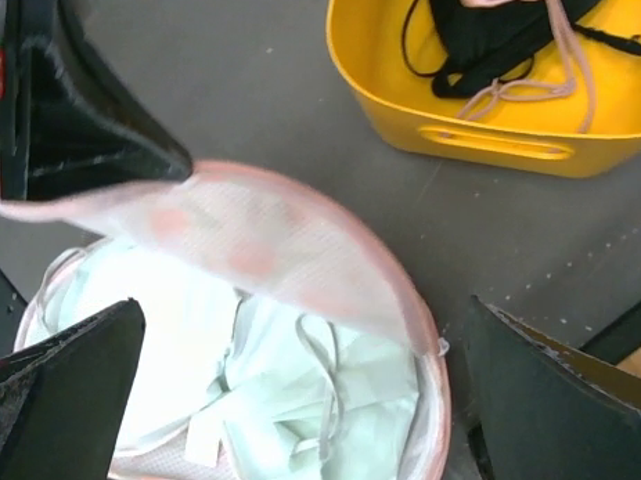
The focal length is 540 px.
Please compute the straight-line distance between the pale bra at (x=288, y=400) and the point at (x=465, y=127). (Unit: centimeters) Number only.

19.0

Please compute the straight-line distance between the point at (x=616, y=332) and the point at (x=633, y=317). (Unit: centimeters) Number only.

1.9

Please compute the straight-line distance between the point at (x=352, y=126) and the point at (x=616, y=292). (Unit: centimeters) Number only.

21.6

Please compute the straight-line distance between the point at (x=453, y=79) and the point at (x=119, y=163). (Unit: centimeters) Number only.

25.1

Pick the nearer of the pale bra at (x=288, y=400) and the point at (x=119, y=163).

point at (x=119, y=163)

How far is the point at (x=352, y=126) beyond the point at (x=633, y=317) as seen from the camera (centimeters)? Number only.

7.4

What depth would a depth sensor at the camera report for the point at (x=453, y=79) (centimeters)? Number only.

39.3

